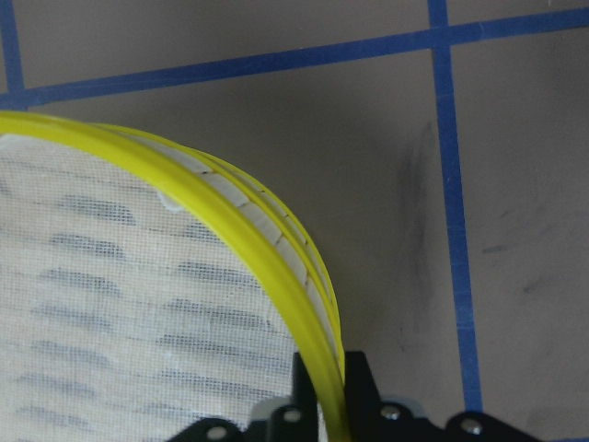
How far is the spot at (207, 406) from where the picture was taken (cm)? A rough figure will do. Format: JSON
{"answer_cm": 19}
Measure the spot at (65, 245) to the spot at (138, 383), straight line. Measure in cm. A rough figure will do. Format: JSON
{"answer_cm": 7}
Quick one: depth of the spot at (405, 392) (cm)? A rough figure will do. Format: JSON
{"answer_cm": 24}
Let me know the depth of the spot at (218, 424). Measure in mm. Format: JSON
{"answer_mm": 106}
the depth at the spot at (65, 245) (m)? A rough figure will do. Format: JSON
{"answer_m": 0.18}
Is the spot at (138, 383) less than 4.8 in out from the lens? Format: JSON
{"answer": false}
